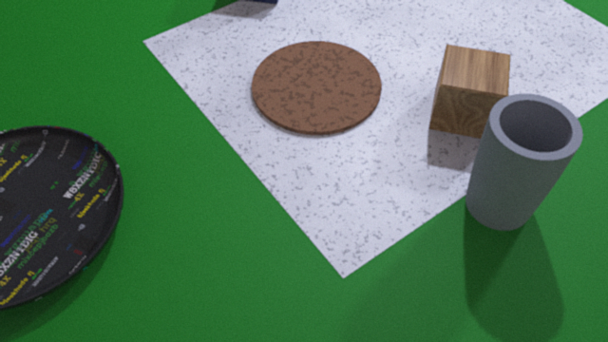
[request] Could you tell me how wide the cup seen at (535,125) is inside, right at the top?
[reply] 1.5 inches.
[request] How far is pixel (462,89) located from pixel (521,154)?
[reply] 3.3 inches.
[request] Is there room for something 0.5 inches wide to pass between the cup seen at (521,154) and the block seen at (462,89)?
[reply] Yep.
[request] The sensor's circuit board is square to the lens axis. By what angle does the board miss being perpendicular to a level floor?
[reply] 52 deg.
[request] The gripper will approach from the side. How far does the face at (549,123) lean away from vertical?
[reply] 1 deg.
